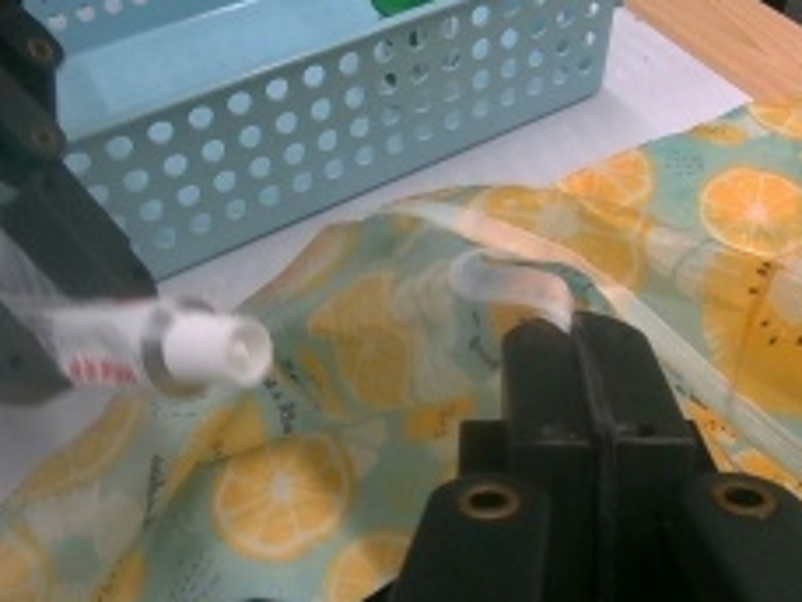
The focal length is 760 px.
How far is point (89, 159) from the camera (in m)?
0.258
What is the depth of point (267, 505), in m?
0.250
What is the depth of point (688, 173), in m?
0.335
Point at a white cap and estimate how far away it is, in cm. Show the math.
Location: (215, 344)
Endpoints: (217, 313), (217, 383)
Span in the image = 383 − 313 = 70 px
Physical span ≈ 1.4 cm
Depth = focal length × physical span / span in the image = 760 × 1.4 / 70 = 15.2 cm
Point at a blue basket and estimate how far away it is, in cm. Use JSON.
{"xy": [257, 99], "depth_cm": 27.9}
